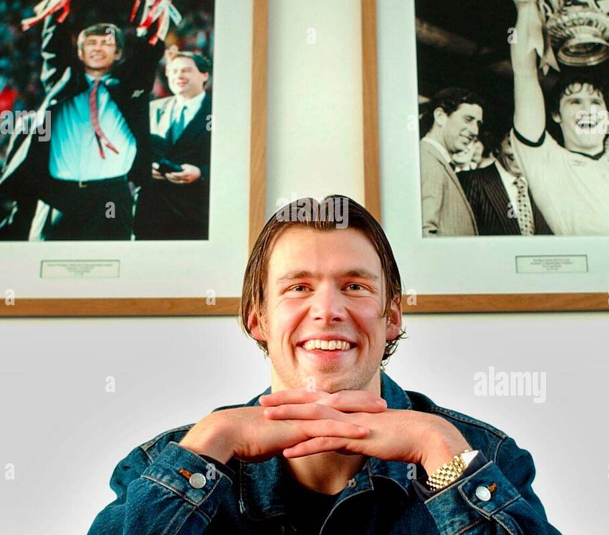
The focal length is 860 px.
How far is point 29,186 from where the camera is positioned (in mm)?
1674

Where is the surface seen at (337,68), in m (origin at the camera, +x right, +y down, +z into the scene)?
(0.07, -0.40, 1.73)

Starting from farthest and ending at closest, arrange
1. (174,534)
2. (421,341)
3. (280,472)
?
(421,341)
(280,472)
(174,534)

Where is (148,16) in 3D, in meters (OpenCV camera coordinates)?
(-0.32, -0.52, 1.75)

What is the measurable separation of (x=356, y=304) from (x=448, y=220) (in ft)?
1.76

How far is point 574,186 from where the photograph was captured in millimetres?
1650

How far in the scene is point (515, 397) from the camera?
1569 millimetres

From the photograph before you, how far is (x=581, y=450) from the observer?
5.08ft

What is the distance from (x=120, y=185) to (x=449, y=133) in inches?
25.8

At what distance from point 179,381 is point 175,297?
0.51 ft

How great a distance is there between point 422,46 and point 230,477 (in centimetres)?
104

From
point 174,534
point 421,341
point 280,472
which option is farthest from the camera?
point 421,341

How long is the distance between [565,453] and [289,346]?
0.67 metres

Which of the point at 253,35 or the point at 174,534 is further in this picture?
the point at 253,35

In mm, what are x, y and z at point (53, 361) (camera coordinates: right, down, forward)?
(-468, 175, 1604)

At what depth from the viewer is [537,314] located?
1603 millimetres

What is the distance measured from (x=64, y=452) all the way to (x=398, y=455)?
2.55ft

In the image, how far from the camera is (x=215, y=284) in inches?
63.3

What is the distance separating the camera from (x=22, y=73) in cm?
173

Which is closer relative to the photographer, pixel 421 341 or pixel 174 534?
pixel 174 534

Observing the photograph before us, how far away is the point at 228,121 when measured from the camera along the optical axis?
5.54 ft

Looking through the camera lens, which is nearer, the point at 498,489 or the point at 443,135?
the point at 498,489

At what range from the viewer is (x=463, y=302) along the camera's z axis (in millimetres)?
1587
